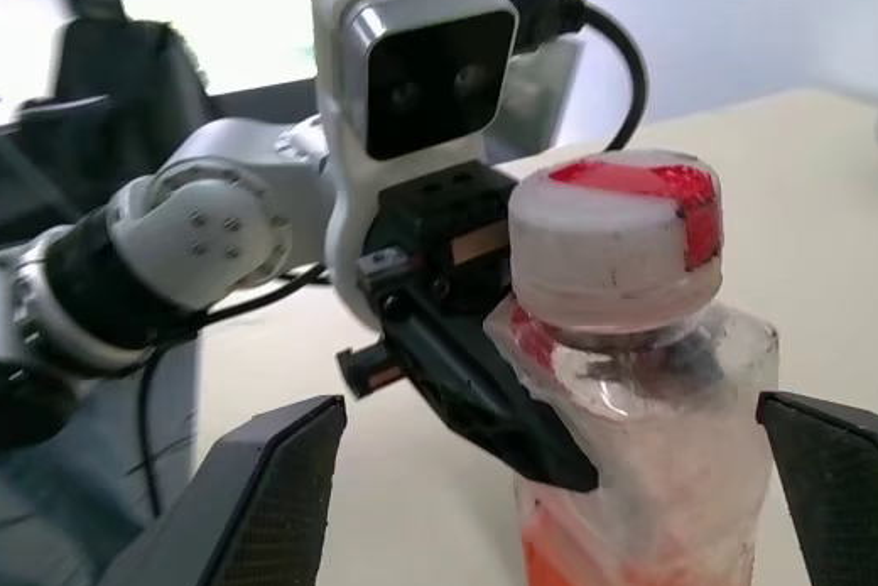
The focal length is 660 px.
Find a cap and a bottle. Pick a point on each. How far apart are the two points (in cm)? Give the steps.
Cap: pixel (617, 233), depth ≈ 10.4 cm
Bottle: pixel (613, 328), depth ≈ 11.4 cm
Offset in the image plane ≈ 1.5 cm
Depth offset = 11.4 − 10.4 = 1.0 cm
Total distance = √(offset in the image plane² + depth offset²) = √(1.5² + 1.0²) = 1.8 cm
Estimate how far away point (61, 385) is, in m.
0.292
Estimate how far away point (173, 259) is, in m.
0.263
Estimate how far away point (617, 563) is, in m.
0.150
